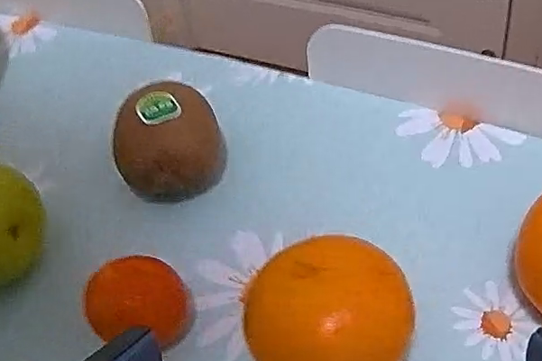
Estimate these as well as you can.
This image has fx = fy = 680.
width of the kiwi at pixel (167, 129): 1.9 in
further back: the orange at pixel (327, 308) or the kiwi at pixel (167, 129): The kiwi
